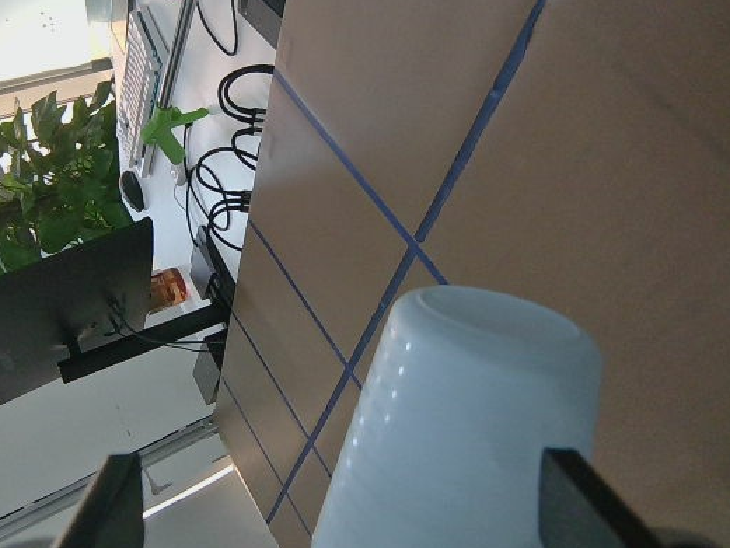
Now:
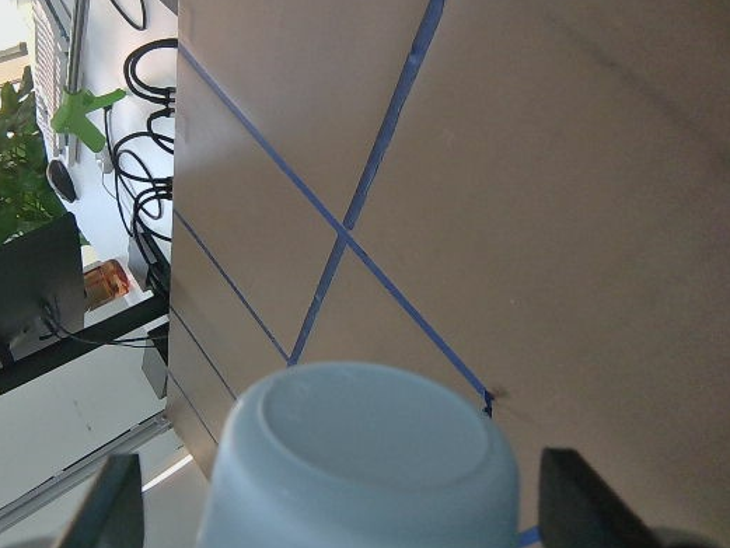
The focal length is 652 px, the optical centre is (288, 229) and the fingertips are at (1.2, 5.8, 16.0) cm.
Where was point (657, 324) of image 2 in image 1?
[697, 331]
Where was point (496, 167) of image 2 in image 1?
[561, 190]
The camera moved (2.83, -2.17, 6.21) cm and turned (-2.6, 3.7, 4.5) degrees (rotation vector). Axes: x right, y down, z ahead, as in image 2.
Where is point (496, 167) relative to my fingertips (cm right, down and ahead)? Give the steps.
Same point in image 1: (561, 190)
Lens distortion: small
With the camera's turn undone = (561, 190) rotated by (2.6, -3.7, -4.5) degrees = (509, 142)
Parallax in y = 142 - 167 = -25 px
Pixels from centre = 142 - 229 = -87 px
Depth = (focal length × move down - pixels from centre × move ahead) / parallax = (652 × (-2.17) - (-87) × 6.21) / (-25) = (-1414.84 - (-540.27)) / (-25) = -874.57 / (-25) = 35.0 cm
Right of the camera = (x - centre x) × depth / focal length = (496 - 288) × 35.0 / 652 = 11.2 cm
Down from the camera = (y - centre y) × depth / focal length = (167 - 229) × 35.0 / 652 = -3.3 cm
From the fingertips = (right, down, depth) - fingertips = (11.2, -3.3, 35.0) - (1.2, 5.8, 16.0) = (10.0, -9.1, 19.0) cm
If I closed now, would that point be between the fingertips? no
